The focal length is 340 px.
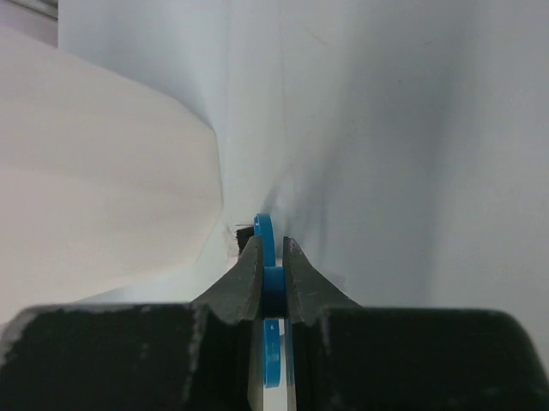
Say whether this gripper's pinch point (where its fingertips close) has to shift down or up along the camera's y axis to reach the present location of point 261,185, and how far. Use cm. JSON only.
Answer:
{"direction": "up", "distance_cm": 3.3}

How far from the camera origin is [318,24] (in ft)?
0.718

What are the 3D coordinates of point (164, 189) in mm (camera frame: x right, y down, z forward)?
(-76, -12, 224)

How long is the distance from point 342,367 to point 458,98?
171mm

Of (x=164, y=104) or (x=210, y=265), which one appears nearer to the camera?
(x=164, y=104)

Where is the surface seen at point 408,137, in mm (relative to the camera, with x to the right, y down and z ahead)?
(71, -39, 182)

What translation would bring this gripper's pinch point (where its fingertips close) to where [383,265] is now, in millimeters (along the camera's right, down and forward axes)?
(61, 16, 40)

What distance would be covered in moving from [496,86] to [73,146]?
8.39 inches

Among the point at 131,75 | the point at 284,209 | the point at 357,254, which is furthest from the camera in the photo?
the point at 131,75

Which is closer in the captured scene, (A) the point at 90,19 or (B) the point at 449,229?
(B) the point at 449,229

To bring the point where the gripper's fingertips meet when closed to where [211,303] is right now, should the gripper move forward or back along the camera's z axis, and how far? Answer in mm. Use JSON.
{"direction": "back", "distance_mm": 70}

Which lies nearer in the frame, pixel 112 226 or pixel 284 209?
pixel 112 226

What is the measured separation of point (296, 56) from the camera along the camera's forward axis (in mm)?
230

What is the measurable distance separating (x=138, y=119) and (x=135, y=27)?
21.4 cm

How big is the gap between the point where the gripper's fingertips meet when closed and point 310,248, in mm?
75

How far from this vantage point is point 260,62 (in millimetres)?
250

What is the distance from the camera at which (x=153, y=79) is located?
1.109 ft

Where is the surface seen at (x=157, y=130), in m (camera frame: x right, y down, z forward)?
(-0.082, -0.052, 0.226)

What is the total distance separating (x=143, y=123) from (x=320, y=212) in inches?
5.07

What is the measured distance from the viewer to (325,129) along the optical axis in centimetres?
21.5

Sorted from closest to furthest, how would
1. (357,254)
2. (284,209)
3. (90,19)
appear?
(357,254), (284,209), (90,19)

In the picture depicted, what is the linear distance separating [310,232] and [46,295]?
164 mm

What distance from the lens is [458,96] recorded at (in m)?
0.167

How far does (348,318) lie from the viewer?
37 mm

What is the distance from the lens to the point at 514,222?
0.152 meters

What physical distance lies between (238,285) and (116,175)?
138mm

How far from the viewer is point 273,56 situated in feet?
0.796
